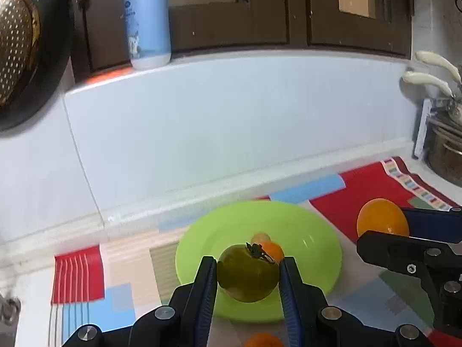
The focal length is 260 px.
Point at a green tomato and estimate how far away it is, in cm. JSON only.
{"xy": [247, 272], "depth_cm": 10.5}
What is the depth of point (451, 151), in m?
0.45
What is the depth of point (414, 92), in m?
0.50
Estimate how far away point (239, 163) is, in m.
0.41
